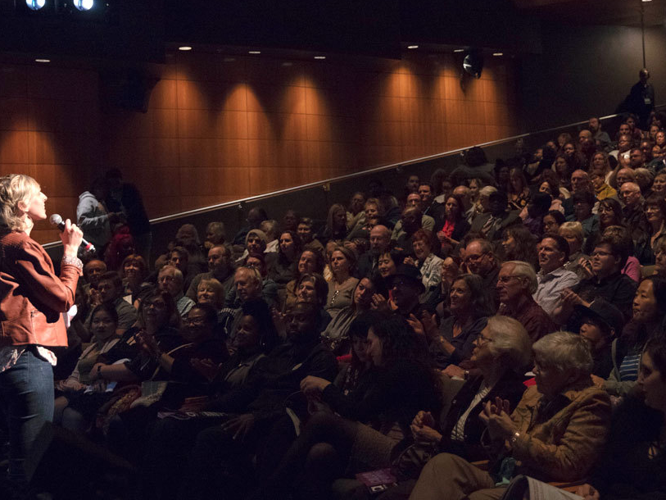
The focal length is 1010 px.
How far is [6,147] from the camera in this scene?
9.37 m

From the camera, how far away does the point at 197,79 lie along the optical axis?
10.5 m

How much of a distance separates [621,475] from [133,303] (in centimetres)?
413

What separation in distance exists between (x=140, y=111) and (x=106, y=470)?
22.3 ft

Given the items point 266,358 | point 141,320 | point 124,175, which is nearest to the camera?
point 266,358

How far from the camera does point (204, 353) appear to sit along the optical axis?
4.70 metres

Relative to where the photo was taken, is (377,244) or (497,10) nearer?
(377,244)

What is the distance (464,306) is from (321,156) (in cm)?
694

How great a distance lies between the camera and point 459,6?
11716mm

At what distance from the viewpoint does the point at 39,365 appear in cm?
303

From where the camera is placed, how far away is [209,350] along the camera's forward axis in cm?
470

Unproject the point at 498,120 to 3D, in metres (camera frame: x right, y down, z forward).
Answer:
(2.12, -1.65, 12.76)

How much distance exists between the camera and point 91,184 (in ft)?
31.0

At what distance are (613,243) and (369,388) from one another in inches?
60.5

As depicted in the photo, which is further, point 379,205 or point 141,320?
point 379,205

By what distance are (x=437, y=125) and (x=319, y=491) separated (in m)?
9.00

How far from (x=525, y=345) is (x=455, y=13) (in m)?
8.83

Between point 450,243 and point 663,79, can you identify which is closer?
point 450,243

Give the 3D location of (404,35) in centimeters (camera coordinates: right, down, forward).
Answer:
(81, -245, 1140)

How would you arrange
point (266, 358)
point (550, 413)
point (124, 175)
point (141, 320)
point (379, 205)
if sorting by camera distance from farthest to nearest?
1. point (124, 175)
2. point (379, 205)
3. point (141, 320)
4. point (266, 358)
5. point (550, 413)

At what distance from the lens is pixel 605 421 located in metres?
3.03

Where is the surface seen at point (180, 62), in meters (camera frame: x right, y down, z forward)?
(-1.57, -1.93, 10.36)

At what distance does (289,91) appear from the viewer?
11.1 metres
